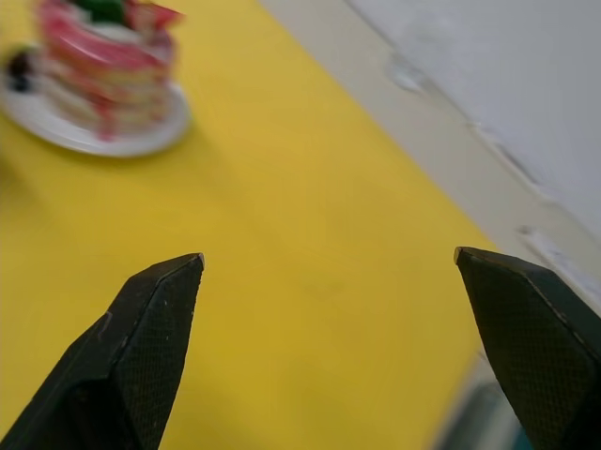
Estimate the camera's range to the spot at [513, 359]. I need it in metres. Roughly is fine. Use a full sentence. The spot at [513, 359] is at a depth of 0.08 metres.
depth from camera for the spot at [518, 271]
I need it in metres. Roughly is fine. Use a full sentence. The spot at [518, 271] has a depth from the camera of 0.08 metres.
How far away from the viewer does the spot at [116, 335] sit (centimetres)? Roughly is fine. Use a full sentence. The camera sees the spot at [116, 335] at a depth of 6 centimetres.
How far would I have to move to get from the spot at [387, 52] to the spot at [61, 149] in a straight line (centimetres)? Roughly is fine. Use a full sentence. The estimated distance from the spot at [61, 149] to the spot at [387, 52] is 51 centimetres.
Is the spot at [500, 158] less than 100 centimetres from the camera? yes
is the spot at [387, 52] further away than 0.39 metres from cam yes
